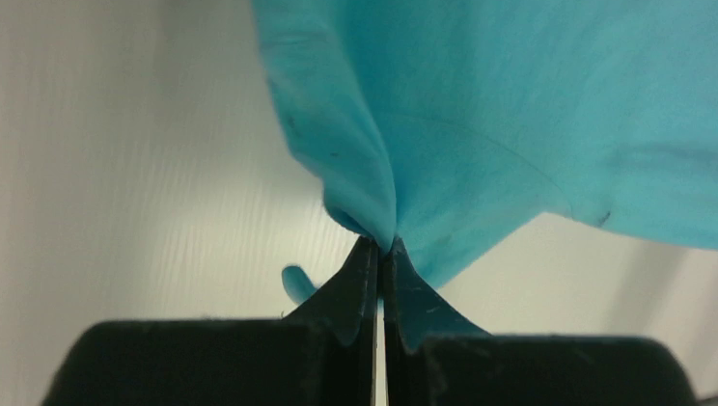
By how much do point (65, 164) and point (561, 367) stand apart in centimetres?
24.4

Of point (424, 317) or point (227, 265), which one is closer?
point (424, 317)

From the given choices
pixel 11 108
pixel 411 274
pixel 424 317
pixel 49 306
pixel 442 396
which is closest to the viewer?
pixel 442 396

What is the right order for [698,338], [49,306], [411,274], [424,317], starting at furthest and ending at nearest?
[698,338] > [49,306] > [411,274] > [424,317]

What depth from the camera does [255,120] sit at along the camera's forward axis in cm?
23.9

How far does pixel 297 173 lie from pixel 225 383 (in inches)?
9.10

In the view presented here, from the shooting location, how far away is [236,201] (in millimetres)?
250

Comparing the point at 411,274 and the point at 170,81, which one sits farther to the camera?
the point at 170,81

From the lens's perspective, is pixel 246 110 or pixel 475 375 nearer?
pixel 475 375

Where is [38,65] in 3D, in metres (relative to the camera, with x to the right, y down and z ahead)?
(-0.147, -0.063, 0.195)

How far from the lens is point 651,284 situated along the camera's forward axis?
46.1 cm

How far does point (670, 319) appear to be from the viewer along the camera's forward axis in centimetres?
50.4

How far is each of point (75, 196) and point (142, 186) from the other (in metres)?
0.031

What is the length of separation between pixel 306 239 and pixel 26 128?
155 millimetres

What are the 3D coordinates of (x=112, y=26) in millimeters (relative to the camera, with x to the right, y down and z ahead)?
(-117, -84, 200)

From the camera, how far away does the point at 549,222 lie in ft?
1.180

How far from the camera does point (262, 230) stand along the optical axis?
0.263 meters

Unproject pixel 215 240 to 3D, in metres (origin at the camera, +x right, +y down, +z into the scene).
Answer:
(-0.085, 0.022, 0.254)

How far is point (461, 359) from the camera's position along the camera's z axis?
3.2 centimetres

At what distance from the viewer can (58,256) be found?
22.4 centimetres

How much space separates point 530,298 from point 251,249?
264 mm

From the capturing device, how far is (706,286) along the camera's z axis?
0.516m

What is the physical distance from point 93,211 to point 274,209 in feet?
0.311
